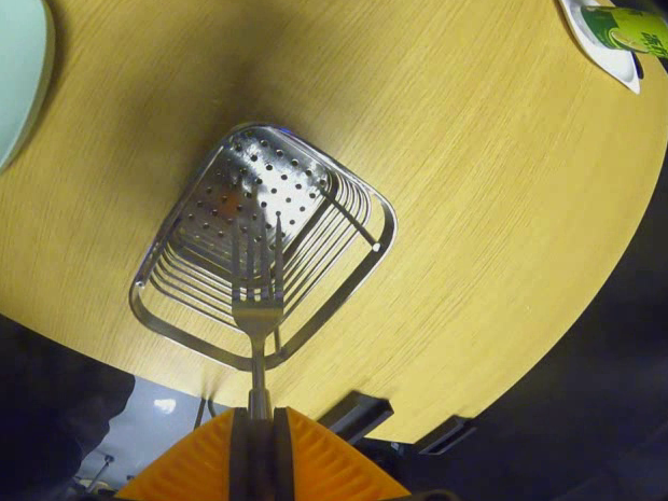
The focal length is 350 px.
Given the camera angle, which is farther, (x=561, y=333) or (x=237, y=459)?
(x=561, y=333)

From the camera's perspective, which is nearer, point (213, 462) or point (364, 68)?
point (213, 462)

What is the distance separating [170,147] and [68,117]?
0.261 feet

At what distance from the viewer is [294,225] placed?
22.6cm

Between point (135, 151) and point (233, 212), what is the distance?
7.8 cm

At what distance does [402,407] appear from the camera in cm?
32.4

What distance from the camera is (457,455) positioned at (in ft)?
1.42

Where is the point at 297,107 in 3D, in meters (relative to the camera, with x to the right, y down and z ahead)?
(-0.018, -0.100, 0.198)

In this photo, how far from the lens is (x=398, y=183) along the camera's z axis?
8.94 inches

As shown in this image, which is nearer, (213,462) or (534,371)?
(213,462)

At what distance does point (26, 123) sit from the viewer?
0.14 m

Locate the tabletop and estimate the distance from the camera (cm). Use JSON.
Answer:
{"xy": [407, 143], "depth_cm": 21.8}

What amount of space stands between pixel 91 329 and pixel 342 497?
24.0cm

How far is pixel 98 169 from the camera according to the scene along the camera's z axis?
0.18 meters

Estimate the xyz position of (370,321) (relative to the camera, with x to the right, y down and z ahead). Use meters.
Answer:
(0.029, 0.062, 0.267)

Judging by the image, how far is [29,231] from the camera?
18.5 cm

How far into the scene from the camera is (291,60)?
0.19 meters

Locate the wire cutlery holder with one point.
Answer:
(262, 240)

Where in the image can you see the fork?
[258,289]

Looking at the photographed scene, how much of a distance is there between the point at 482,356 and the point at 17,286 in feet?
1.38
